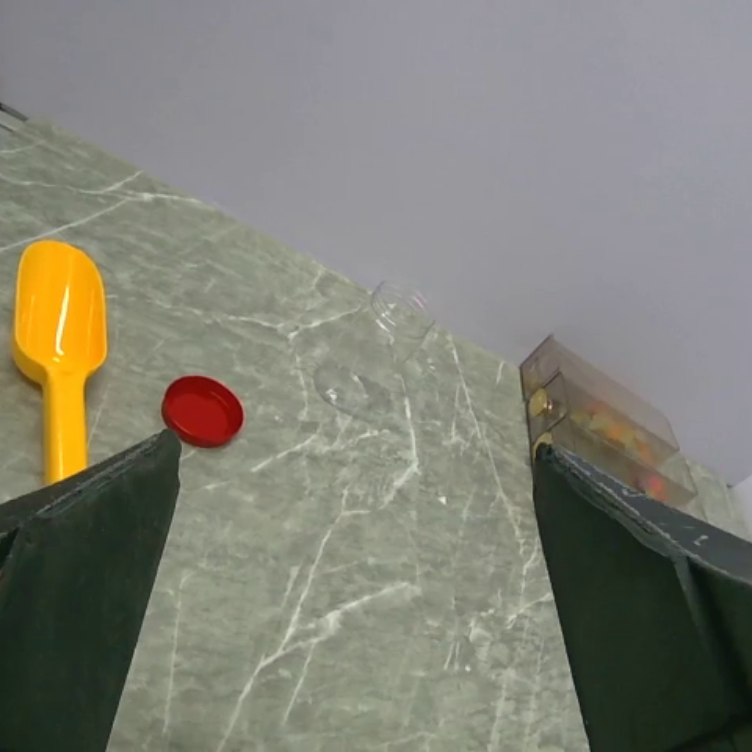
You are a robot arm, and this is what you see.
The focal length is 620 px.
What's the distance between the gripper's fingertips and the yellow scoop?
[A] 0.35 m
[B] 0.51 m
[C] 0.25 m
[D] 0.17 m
A
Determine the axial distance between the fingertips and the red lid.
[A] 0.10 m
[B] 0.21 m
B
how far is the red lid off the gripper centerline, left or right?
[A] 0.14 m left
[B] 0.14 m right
A
